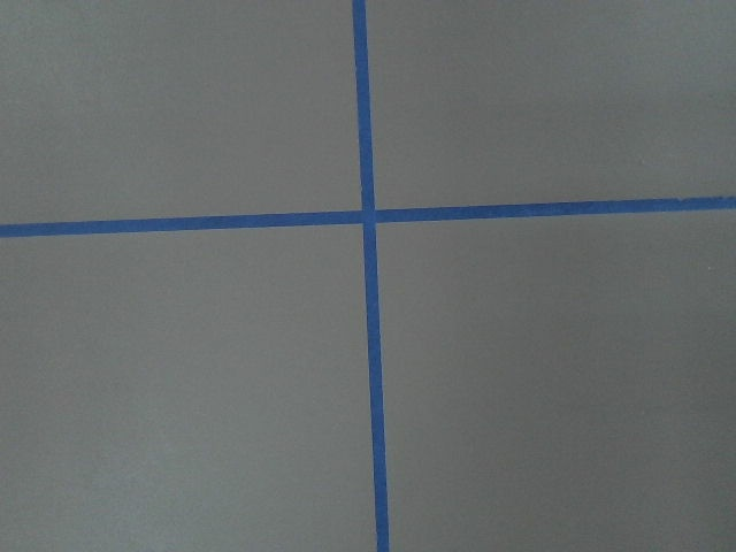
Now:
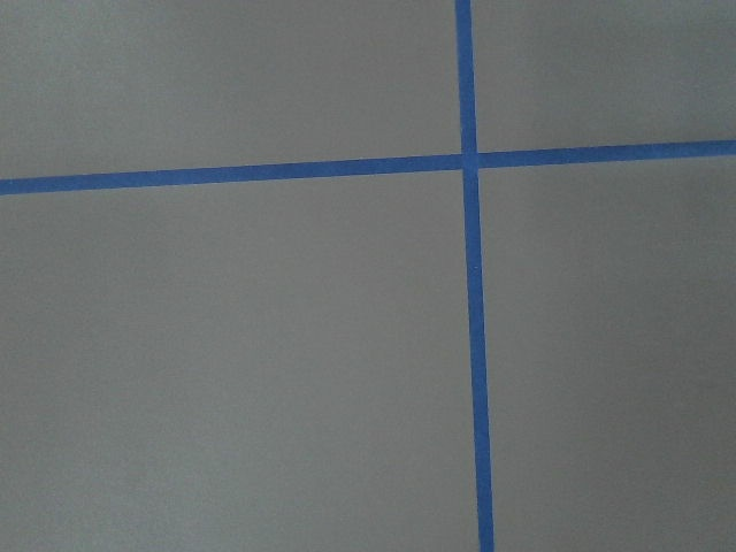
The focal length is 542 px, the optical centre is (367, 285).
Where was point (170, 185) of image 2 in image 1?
[119, 234]
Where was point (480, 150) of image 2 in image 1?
[377, 207]
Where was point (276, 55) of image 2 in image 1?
[207, 126]
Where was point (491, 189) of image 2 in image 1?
[386, 240]
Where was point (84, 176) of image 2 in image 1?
[46, 226]
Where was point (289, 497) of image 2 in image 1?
[219, 494]
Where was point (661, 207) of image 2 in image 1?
[528, 256]
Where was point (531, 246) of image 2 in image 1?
[420, 288]
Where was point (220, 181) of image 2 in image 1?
[160, 231]
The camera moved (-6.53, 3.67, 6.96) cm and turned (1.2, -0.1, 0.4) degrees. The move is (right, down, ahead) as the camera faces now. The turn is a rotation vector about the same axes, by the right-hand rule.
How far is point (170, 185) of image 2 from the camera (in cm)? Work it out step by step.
Match in image 1: (119, 234)
Lens distortion: small
With the camera's turn undone = (119, 234) rotated by (-1.2, 0.1, -0.4) degrees = (120, 247)
Disparity in y = 247 - 185 = 62 px
Pixels from centre = 247 - 285 = -38 px
Depth = (focal length * move down - pixels from centre * move ahead) / disparity = (542 * 3.67 - (-38) * 6.96) / 62 = (1989.14 - (-264.48)) / 62 = 2253.62 / 62 = 36.3 cm
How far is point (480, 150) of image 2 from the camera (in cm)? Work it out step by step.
Match in image 1: (377, 207)
Lens distortion: small
With the camera's turn undone = (377, 207) rotated by (-1.2, 0.1, -0.4) degrees = (377, 218)
Disparity in x = 377 - 480 = -103 px
Pixels from centre = 377 - 367 = 10 px
Depth = (focal length * move right - pixels from centre * move ahead) / disparity = (542 * (-6.53) - 10 * 6.96) / (-103) = (-3539.26 - 69.6) / (-103) = -3608.86 / (-103) = 35.0 cm
